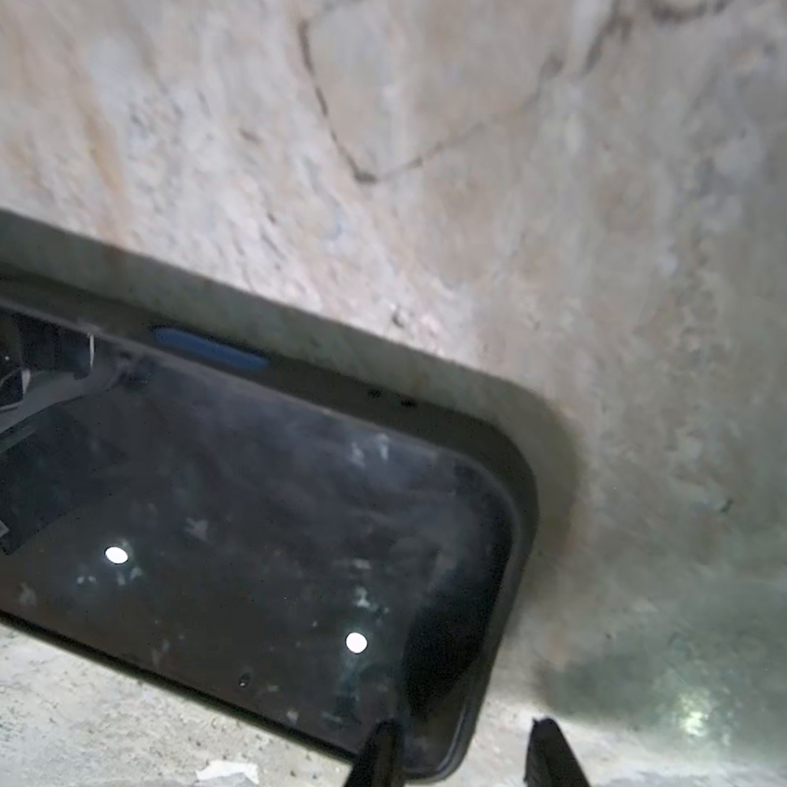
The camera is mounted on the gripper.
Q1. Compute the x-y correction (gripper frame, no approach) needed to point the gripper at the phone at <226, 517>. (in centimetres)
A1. 3.8 cm to the left, 3.6 cm up

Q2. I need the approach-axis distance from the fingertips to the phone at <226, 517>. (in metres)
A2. 0.014 m

